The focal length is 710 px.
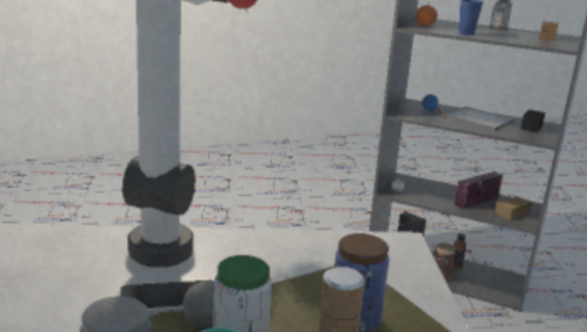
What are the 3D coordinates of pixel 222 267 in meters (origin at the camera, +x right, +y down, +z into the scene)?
(-0.094, 0.132, 0.904)

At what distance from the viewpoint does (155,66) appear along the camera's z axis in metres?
1.057

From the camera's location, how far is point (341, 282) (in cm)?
89.9

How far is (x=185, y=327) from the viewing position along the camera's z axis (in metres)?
1.009

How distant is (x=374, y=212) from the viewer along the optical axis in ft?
8.180

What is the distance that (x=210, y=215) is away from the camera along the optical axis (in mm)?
2895

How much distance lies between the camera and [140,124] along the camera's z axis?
1103 mm

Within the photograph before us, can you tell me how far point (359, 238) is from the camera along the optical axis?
1.024 meters

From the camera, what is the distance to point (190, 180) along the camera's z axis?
3.815 feet

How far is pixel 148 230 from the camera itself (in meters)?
1.159
